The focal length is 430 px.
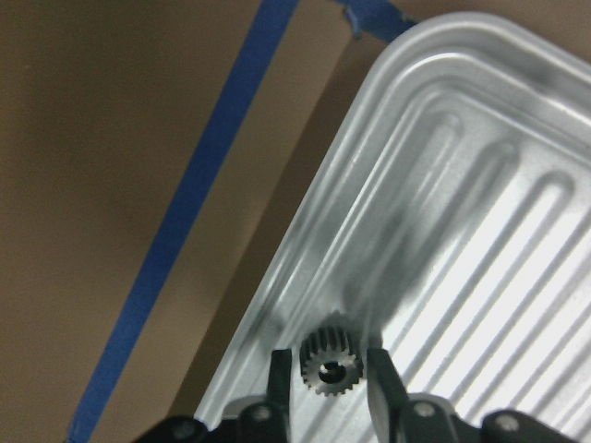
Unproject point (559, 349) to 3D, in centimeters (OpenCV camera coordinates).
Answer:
(9.2, 4.5, 15.1)

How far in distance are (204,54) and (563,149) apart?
115mm

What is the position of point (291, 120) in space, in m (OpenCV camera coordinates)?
(-0.002, -0.032, 0.136)

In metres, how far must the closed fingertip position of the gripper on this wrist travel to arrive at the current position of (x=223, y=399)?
0.043

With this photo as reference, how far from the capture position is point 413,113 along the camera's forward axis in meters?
0.132

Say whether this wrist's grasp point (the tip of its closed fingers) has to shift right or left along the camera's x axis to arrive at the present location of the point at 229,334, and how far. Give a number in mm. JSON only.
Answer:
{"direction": "left", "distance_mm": 37}

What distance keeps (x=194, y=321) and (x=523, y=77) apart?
135 millimetres

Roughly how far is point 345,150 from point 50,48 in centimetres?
9.9

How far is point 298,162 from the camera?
0.140 metres

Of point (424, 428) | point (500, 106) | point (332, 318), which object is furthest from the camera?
point (332, 318)

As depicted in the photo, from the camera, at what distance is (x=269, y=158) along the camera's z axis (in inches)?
5.51

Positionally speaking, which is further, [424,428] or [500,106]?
[500,106]

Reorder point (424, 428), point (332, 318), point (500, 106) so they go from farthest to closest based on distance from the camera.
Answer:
1. point (332, 318)
2. point (500, 106)
3. point (424, 428)

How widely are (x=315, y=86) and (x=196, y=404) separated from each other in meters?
0.129

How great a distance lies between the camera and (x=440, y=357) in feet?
0.510

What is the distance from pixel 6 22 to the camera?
0.440ft

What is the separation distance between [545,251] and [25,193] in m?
0.178

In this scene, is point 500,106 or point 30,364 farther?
point 30,364

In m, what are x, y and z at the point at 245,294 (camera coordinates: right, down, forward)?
(-0.019, 0.026, 0.155)

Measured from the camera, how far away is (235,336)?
0.159m

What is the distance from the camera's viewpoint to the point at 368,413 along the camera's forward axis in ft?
0.540

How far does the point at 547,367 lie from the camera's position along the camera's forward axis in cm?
15.3

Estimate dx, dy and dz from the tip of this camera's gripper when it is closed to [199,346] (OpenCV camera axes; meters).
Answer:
(-0.049, -0.010, 0.002)

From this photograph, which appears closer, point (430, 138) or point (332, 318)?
point (430, 138)

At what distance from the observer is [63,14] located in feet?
0.434

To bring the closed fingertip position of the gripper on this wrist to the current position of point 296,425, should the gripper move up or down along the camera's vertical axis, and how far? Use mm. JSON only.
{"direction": "down", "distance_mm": 23}
